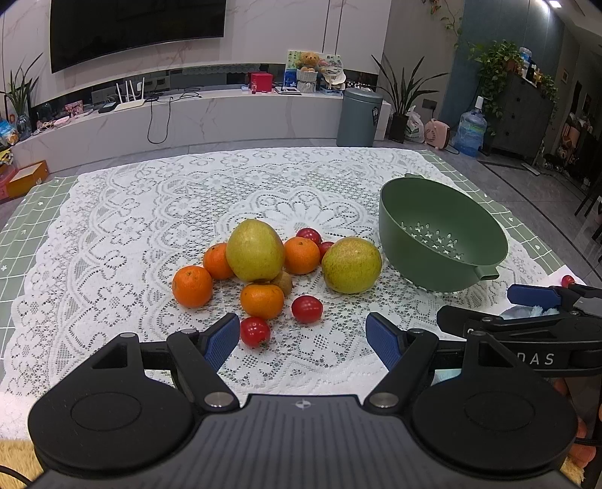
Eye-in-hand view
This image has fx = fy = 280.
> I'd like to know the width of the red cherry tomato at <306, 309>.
0.033 m
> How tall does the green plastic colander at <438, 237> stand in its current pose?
0.082 m
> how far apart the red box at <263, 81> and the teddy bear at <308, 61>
0.358 m
